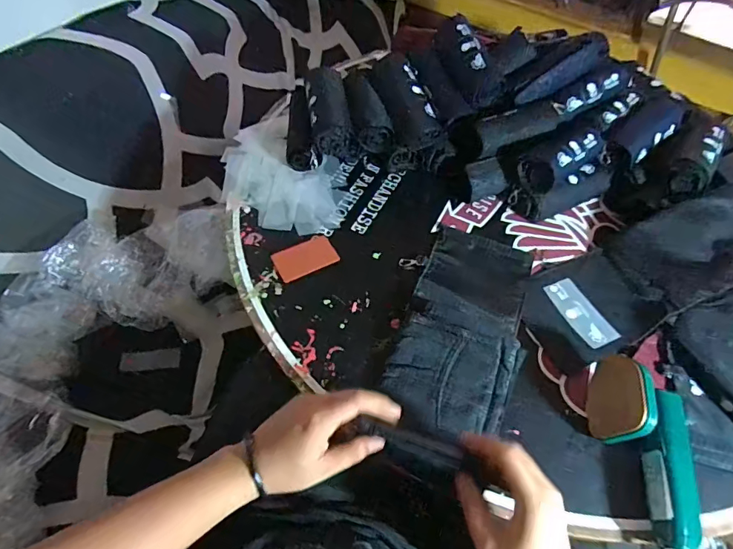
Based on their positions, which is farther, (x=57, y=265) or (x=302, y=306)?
(x=57, y=265)

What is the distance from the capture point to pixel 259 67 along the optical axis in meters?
1.174

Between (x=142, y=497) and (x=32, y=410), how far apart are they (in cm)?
42.8

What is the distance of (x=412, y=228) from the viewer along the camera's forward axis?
2.225ft

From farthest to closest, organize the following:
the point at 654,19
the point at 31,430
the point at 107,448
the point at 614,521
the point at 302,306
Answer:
the point at 654,19, the point at 107,448, the point at 31,430, the point at 302,306, the point at 614,521

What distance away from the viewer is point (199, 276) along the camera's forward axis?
0.866 m

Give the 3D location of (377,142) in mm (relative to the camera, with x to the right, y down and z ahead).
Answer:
(18, -206, 701)

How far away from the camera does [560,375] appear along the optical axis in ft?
1.800

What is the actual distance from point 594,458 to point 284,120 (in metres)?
0.698

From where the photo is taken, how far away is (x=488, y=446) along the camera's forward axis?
39.5cm

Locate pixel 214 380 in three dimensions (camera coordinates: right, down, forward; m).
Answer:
(-0.285, 0.198, 0.835)

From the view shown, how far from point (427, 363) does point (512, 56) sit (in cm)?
50.2

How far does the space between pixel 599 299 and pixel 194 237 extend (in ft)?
2.289

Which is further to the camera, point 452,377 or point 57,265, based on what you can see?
point 57,265

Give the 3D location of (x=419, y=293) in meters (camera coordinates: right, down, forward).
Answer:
(0.070, 0.025, 0.590)

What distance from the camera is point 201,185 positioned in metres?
1.016

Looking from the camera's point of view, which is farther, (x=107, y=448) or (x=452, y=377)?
(x=107, y=448)

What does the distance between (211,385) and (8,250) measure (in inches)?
17.79

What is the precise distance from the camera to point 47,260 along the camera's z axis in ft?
2.546

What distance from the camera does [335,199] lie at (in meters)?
0.704

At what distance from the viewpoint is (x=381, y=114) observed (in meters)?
0.686

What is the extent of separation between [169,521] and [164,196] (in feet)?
2.511

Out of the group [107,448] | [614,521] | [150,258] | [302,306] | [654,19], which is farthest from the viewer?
[654,19]
